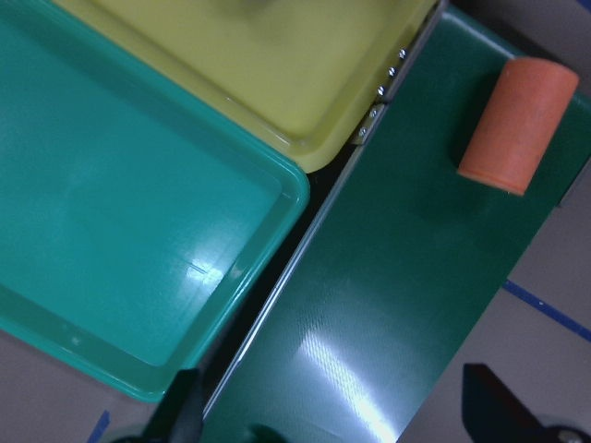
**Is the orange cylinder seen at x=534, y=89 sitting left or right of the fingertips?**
Right

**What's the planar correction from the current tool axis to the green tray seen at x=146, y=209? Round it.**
Left: 14 centimeters, up: 4 centimeters

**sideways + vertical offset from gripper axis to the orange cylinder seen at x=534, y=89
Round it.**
Right: 14 centimeters, up: 13 centimeters

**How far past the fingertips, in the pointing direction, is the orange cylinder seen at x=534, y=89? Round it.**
Roughly 12 centimeters

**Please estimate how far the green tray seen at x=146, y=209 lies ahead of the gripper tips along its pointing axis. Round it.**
Roughly 21 centimeters

